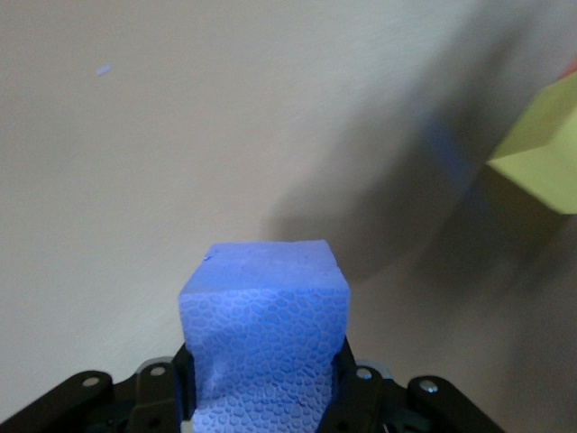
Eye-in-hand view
Please report the distance between the lens and the spot at pixel (x=232, y=48). Give it in centimetres. Just the number.
23.8
The spot at pixel (x=125, y=393) further away than the spot at pixel (x=337, y=153)?
Nope
For this image, determine the depth of the spot at pixel (x=395, y=101). Give it in centimetres. Just the number.
23.7
